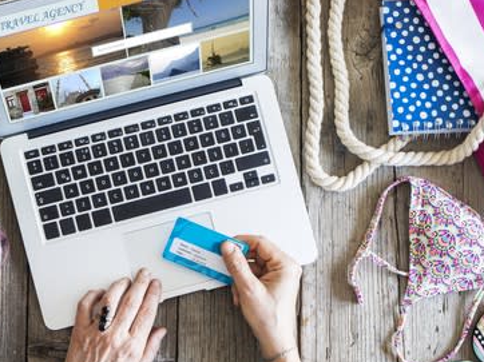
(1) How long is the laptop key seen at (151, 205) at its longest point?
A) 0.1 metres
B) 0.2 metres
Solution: A
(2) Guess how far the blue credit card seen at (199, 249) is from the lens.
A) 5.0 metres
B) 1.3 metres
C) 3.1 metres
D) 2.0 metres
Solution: B
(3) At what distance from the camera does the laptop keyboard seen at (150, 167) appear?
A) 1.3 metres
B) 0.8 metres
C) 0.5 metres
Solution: A
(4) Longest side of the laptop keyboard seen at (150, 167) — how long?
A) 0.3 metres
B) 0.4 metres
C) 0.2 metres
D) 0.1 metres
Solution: A
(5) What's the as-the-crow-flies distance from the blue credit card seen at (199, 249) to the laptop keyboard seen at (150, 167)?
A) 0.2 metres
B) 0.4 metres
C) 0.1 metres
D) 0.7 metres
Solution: C
